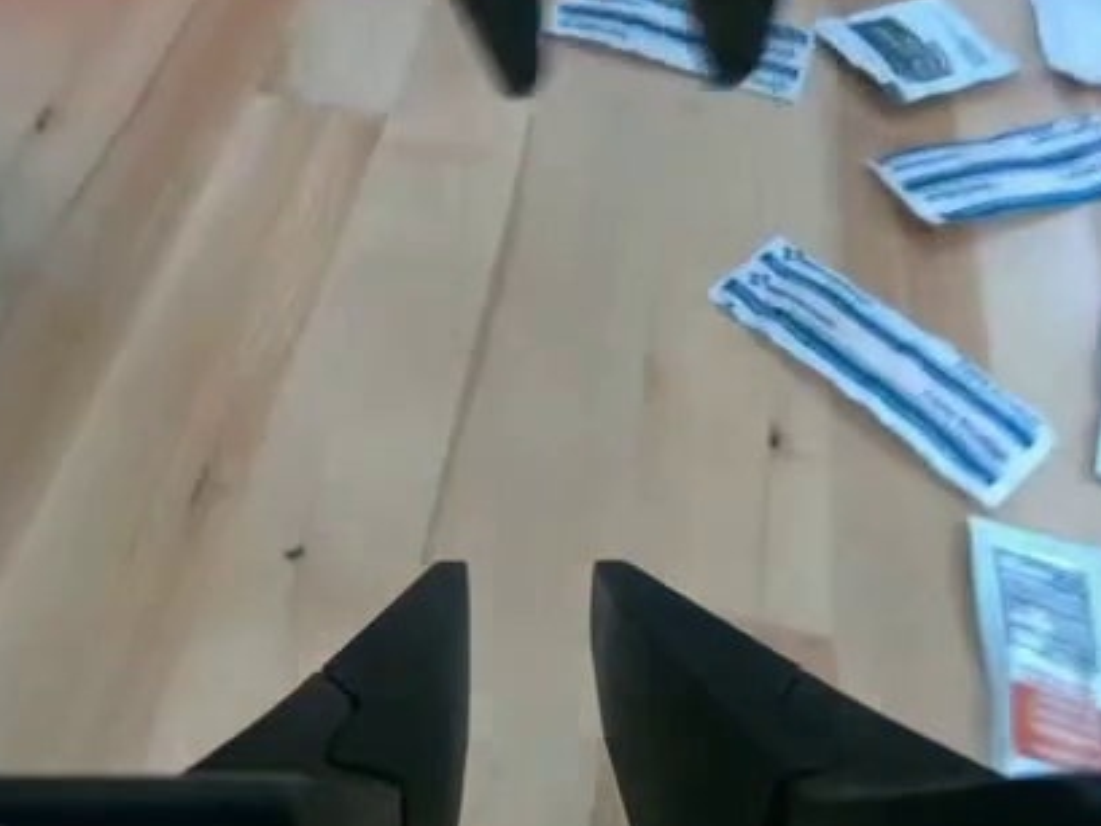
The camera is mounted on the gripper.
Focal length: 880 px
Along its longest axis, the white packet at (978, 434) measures 89 mm.
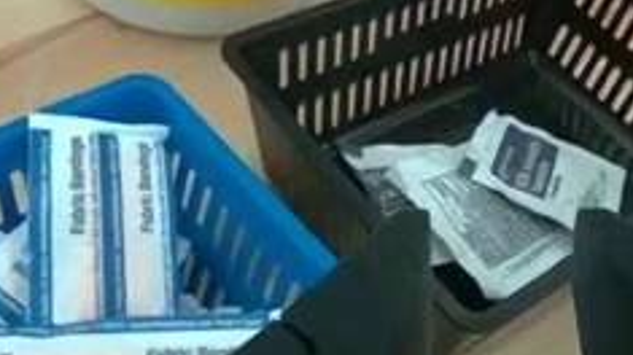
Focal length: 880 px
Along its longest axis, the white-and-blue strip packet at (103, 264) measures 50 mm.
